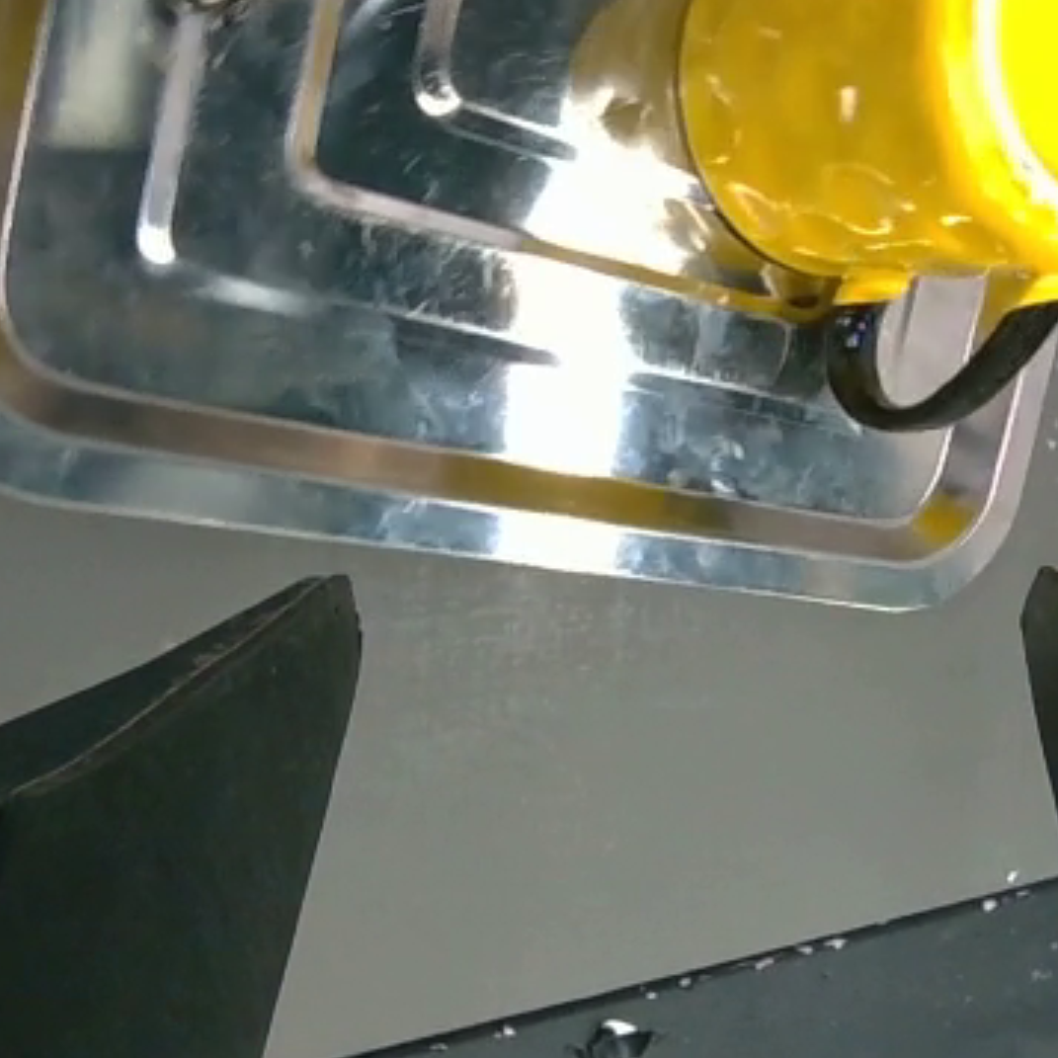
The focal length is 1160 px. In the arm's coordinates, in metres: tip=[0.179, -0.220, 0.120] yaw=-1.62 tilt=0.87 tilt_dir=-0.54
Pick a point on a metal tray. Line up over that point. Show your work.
Metal tray: pixel (297, 268)
Where the gripper would land: (450, 491)
Offset right in the image ≈ -0.027 m
Offset up in the image ≈ 0.045 m
Image right, in the arm's axes = (cos(yaw), sin(yaw)) = (cos(-1.62), sin(-1.62)) = (-0.049, -0.999)
Image up, in the arm's axes = (-sin(yaw), cos(yaw)) = (0.999, -0.049)
Move = offset right × image right + offset up × image up = -0.027 × (-0.049, -0.999) + 0.045 × (0.999, -0.049) = (0.046, 0.025) m
Goal = tip + move = (0.179, -0.220) + (0.046, 0.025) = (0.225, -0.195) m
Distance to move = √(0.046² + 0.025²) = 0.052 m
Already lined up (within 0.02 m)? 0.052 ≥ 0.02, so no
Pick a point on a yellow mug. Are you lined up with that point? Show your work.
Yellow mug: pixel (970, 54)
Where the gripper would land: (450, 491)
Offset right in the image ≈ 0.062 m
Offset up in the image ≈ 0.077 m
Image right, in the arm's axes = (cos(yaw), sin(yaw)) = (cos(-1.62), sin(-1.62)) = (-0.049, -0.999)
Image up, in the arm's axes = (-sin(yaw), cos(yaw)) = (0.999, -0.049)
Move = offset right × image right + offset up × image up = 0.062 × (-0.049, -0.999) + 0.077 × (0.999, -0.049) = (0.074, -0.066) m
Goal = tip + move = (0.179, -0.220) + (0.074, -0.066) = (0.253, -0.286) m
Distance to move = √(0.074² + (-0.066)²) = 0.099 m
Lined up (within 0.02 m)? 0.099 ≥ 0.02, so no
